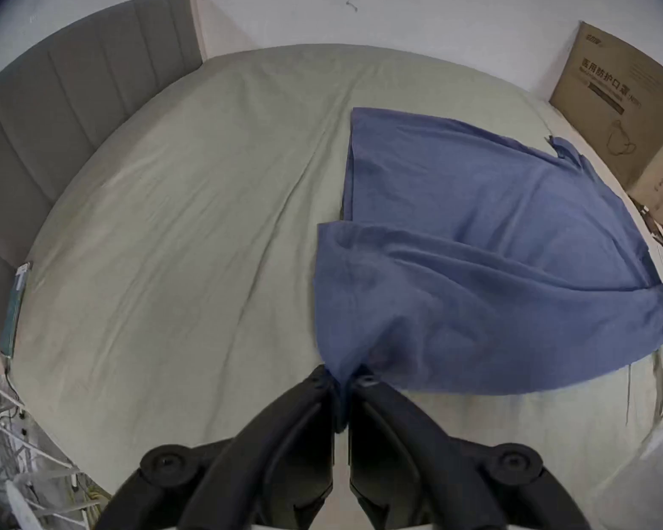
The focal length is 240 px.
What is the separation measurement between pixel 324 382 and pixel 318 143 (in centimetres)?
27.2

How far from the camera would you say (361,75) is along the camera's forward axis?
0.427 metres

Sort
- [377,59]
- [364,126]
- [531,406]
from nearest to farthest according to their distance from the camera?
[531,406]
[364,126]
[377,59]

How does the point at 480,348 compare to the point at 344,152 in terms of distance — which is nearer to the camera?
the point at 480,348

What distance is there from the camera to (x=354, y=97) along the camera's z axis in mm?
353

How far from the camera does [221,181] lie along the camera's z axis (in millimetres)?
244

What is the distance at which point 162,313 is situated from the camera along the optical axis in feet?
0.559

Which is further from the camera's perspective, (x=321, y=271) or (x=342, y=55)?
(x=342, y=55)

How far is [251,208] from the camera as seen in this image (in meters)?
0.223

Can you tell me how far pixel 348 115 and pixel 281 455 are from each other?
0.384 meters

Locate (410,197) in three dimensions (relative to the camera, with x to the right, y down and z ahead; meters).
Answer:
(0.079, -0.068, 0.229)

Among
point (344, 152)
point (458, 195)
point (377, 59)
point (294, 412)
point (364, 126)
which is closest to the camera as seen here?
point (294, 412)

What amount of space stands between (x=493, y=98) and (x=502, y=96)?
9.5 cm

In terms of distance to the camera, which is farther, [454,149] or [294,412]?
[454,149]

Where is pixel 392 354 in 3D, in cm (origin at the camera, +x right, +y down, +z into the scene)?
(4.1, 6.1, 15.3)

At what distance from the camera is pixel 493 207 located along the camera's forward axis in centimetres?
22.1

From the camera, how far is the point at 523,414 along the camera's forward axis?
0.425 ft

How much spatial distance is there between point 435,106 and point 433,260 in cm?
35.1

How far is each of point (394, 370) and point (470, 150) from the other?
303 mm

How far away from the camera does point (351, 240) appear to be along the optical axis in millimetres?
198

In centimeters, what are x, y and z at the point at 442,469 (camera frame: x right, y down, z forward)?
(2.7, 5.0, 4.0)

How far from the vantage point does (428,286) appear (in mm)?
173

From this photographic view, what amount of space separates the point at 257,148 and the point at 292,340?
236 millimetres
